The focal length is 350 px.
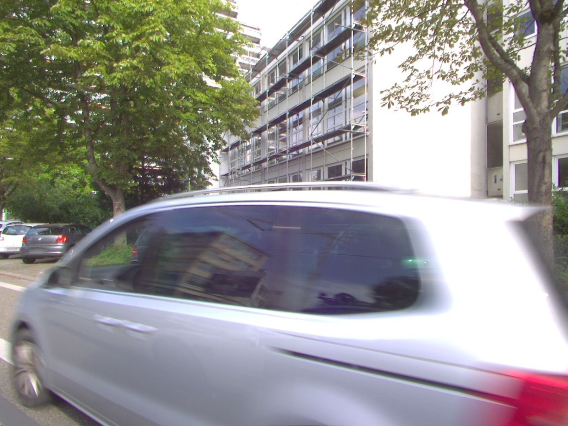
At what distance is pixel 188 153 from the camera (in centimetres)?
1619

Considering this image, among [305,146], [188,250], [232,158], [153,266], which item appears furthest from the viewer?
[232,158]

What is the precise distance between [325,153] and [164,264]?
14.4 m

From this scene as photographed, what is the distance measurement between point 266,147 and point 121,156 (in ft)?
39.9

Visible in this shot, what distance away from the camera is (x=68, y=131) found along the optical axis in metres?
16.0

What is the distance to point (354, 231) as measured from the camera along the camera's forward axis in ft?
4.64

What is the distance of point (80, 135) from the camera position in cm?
1567

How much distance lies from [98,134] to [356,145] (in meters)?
11.2

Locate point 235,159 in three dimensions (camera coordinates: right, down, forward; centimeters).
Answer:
(-424, -449, 3086)

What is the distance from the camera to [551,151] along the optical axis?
562 centimetres

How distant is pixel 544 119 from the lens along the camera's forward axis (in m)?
5.68

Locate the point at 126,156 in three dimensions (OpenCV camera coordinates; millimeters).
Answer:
(-5798, -2012, 13285)

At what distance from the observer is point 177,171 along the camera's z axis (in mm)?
20014

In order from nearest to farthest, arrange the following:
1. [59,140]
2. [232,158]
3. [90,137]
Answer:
1. [90,137]
2. [59,140]
3. [232,158]

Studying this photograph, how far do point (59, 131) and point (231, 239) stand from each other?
16.5 metres

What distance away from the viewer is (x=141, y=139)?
50.8 feet

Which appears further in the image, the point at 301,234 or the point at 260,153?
the point at 260,153

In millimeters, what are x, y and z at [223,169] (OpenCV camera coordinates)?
(-5174, -3626, 30467)

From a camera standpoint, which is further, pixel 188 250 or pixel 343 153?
pixel 343 153

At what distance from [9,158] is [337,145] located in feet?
62.6

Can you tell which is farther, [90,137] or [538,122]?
[90,137]

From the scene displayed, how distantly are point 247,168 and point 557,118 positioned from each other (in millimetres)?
21527

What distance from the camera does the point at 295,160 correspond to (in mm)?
20211
